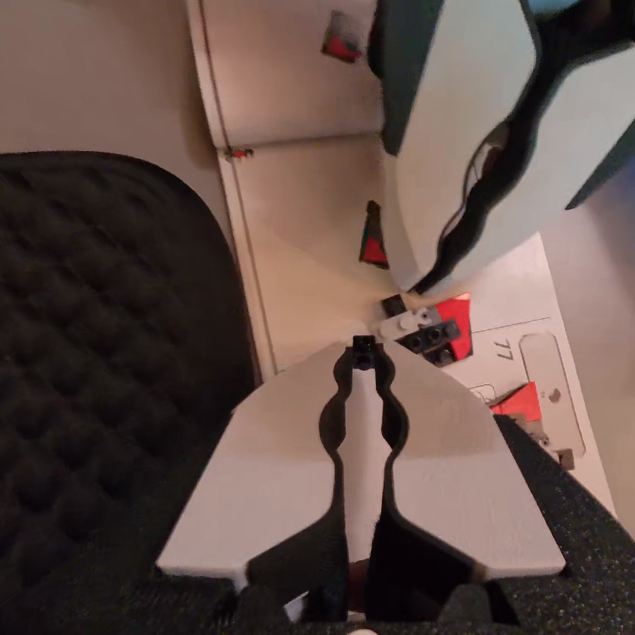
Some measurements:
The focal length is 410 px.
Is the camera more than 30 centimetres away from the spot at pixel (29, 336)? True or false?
false
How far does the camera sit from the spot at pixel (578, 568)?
roughly 5.3 centimetres
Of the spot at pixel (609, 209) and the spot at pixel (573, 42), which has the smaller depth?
the spot at pixel (573, 42)
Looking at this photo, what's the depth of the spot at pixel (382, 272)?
roughly 16.8 centimetres
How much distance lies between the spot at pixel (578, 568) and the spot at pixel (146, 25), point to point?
roughly 23.3 centimetres
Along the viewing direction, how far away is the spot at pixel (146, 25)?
roughly 19.4 centimetres
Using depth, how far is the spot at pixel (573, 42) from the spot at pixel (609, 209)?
roughly 10.0 centimetres
